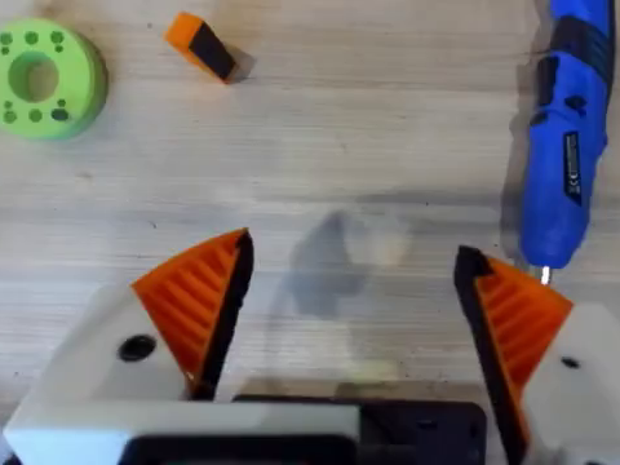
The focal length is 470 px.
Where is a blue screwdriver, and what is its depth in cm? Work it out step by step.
Location: (571, 129)
Endpoints: (528, 131), (605, 140)
Span in pixels = sqrt((605 - 528)^2 + (140 - 131)^2) = 78 px
True span: about 5.2 cm
Depth = focal length * true span / span in pixels = 470 * 5.2 / 78 = 31.3 cm
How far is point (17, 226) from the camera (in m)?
0.37
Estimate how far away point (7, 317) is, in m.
0.37
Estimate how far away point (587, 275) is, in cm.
36.8
